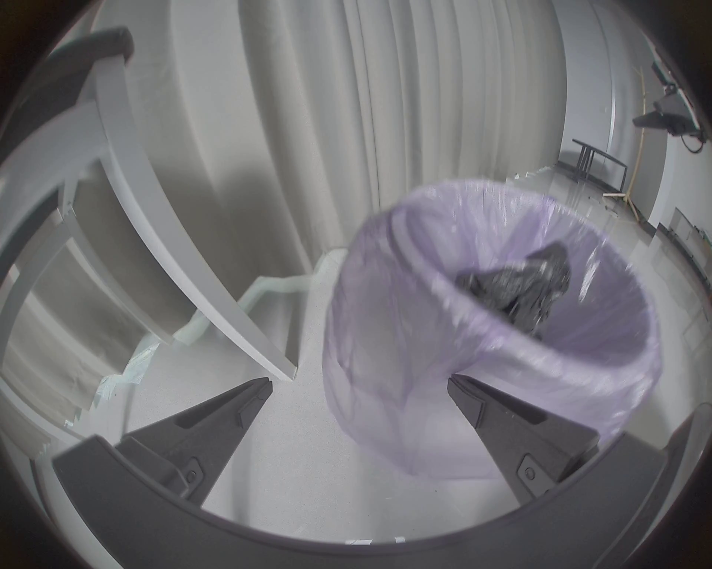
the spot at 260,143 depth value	24.2 centimetres
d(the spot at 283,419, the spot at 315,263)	32.9 centimetres
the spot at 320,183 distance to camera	38.5 centimetres
